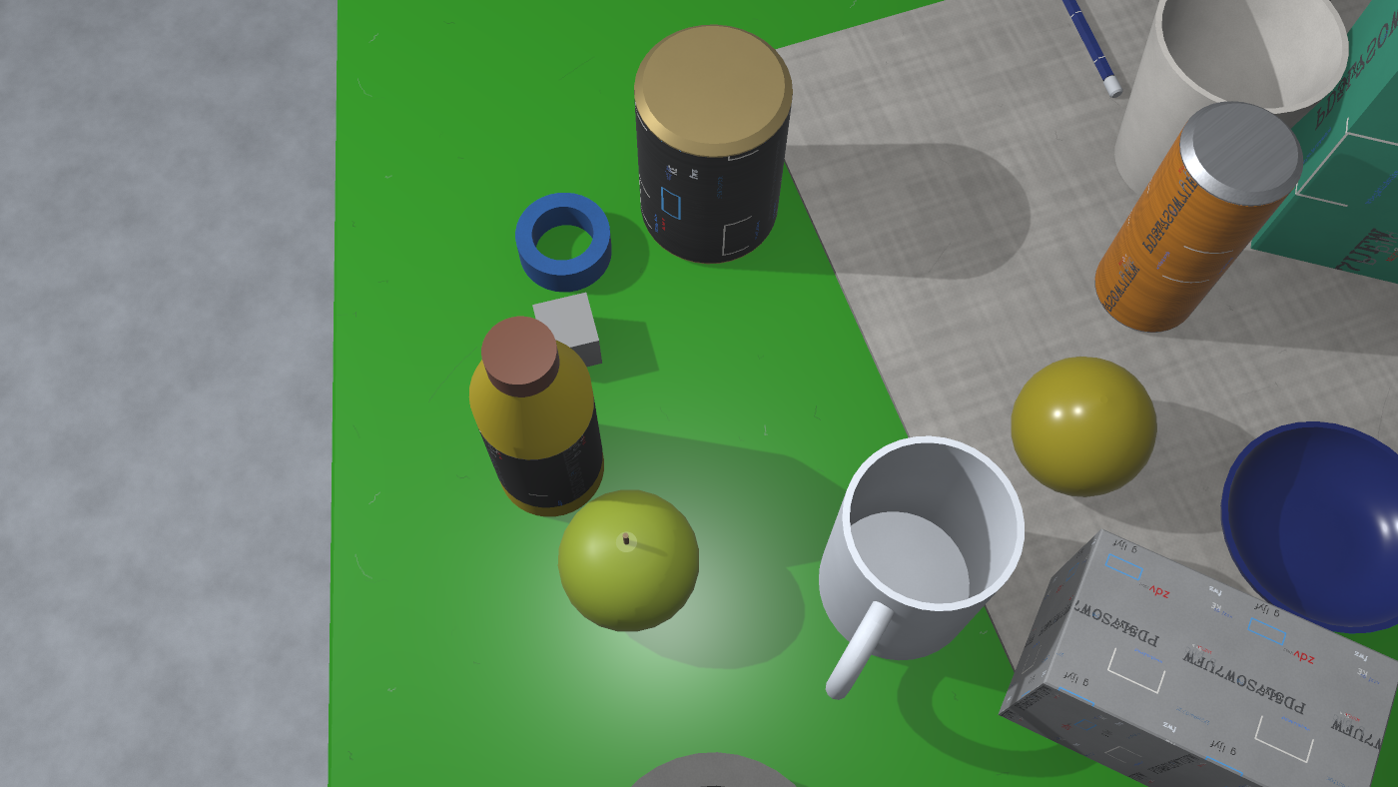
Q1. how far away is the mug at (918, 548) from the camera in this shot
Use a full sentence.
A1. The mug at (918, 548) appears at a camera distance of 618 millimeters.

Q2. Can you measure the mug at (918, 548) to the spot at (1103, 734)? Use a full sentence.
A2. The mug at (918, 548) and the spot at (1103, 734) are 122 millimeters apart.

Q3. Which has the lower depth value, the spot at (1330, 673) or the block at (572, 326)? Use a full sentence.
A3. In the depth comparison of the spot at (1330, 673) and the block at (572, 326), the closer one is the spot at (1330, 673).

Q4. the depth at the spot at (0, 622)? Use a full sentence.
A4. The depth of the spot at (0, 622) is 1384 millimeters.

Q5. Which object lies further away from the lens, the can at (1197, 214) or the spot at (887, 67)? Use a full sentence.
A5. Seen from the camera, of the can at (1197, 214) and the spot at (887, 67) the further one is the spot at (887, 67).

